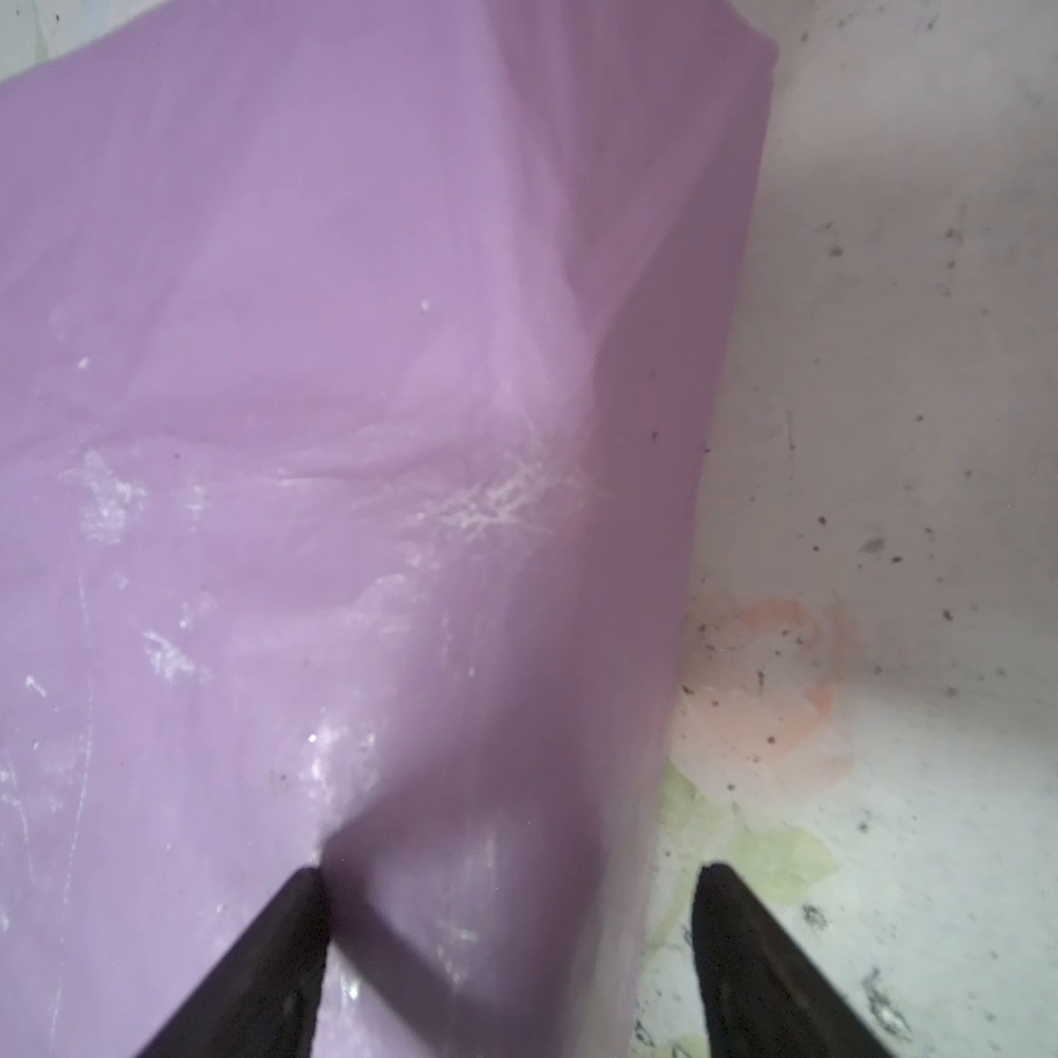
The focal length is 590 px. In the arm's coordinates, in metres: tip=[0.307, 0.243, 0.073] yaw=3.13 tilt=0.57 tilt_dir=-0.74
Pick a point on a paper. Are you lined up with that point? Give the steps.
Paper: at (331, 255)
Going straight down, the gripper lands at: (506, 901)
Error right in the image ~ -0.022 m
Error up in the image ~ 0.093 m
Image right, in the arm's axes = (cos(yaw), sin(yaw)) = (cos(3.13), sin(3.13)) = (-1.000, 0.012)
Image up, in the arm's axes = (-sin(yaw), cos(yaw)) = (-0.012, -1.000)
Move = error right * image right + error up * image up = -0.022 * (-1.000, 0.012) + 0.093 * (-0.012, -1.000) = (0.021, -0.093) m
New position = tip + move = (0.307, 0.243) + (0.021, -0.093) = (0.328, 0.150) m
Distance to move = sqrt(0.021**2 + (-0.093)**2) = 0.095 m
Lined up (within 0.02 m)? 0.095 >= 0.02, so no
